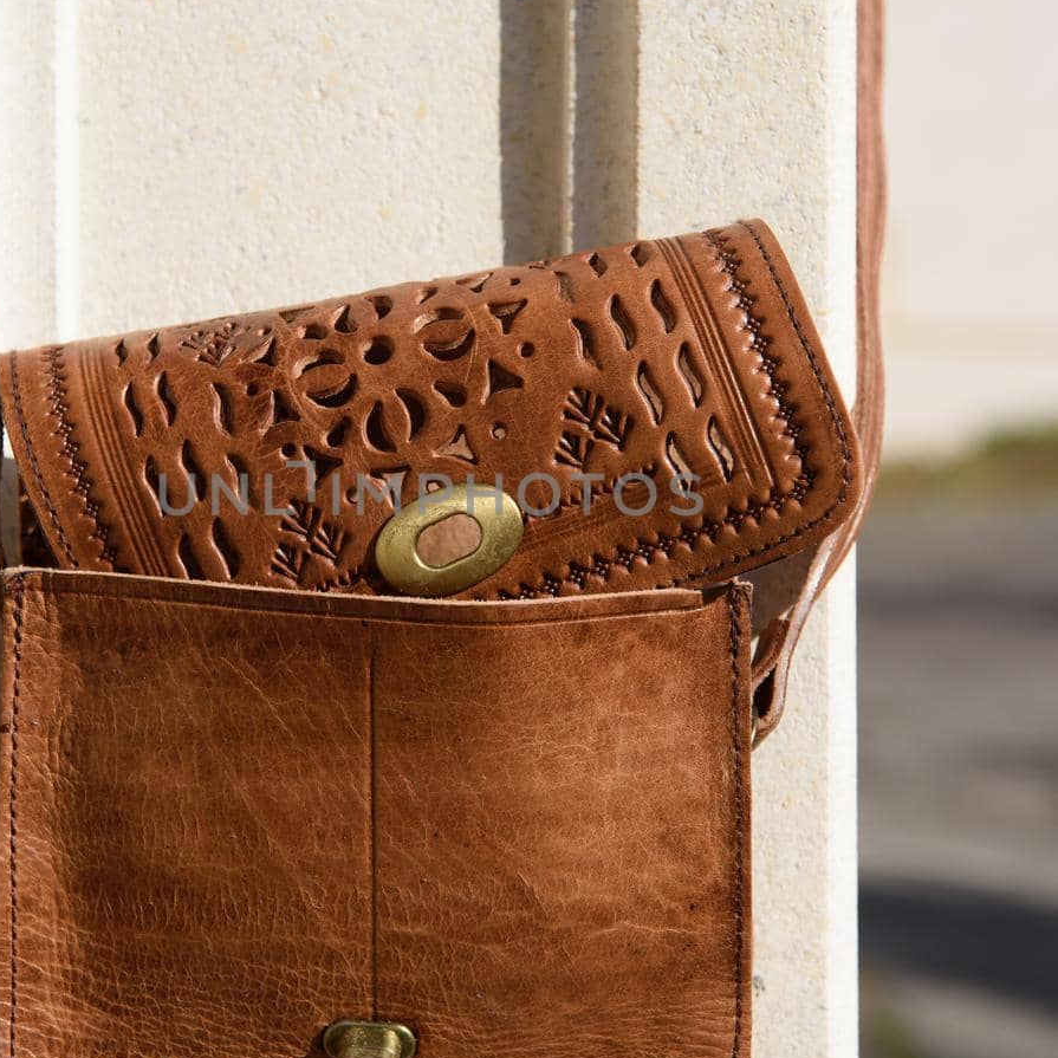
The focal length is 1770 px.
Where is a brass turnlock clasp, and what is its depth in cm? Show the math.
Position in the image: (448, 540)
Opposite edges: (378, 569), (520, 510)
Size in the image = √((520 - 378)² + (569 - 510)²) = 154 px
True size ≈ 4.1 cm
Distance from the camera = focal length × true size / size in the image = 1770 × 4.1 / 154 = 47.1 cm
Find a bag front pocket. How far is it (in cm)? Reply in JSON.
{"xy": [372, 867], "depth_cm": 47.4}
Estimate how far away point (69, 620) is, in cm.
47.3
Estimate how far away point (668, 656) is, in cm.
47.2
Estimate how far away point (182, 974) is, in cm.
47.6
